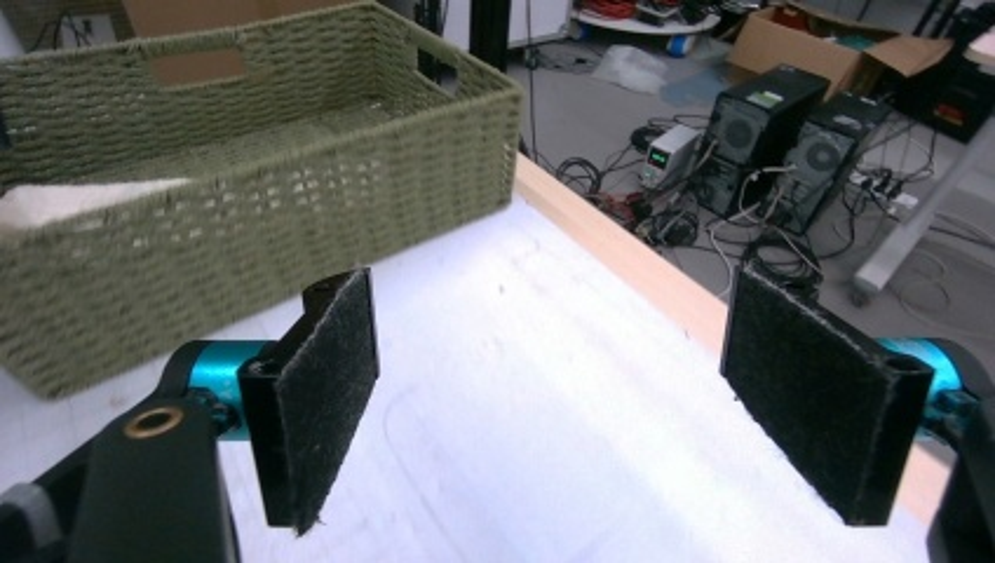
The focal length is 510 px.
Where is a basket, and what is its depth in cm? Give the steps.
Pixel: (343, 158)
Edges: (52, 223), (514, 151)
Apparent span = √((514 − 52)² + (223 − 151)²) = 468 px
Actual span ≈ 31.9 cm
Depth = focal length × actual span ÷ apparent span = 510 × 31.9 ÷ 468 = 34.8 cm
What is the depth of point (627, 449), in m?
0.32
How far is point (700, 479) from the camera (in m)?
0.31
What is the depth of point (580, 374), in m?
0.36
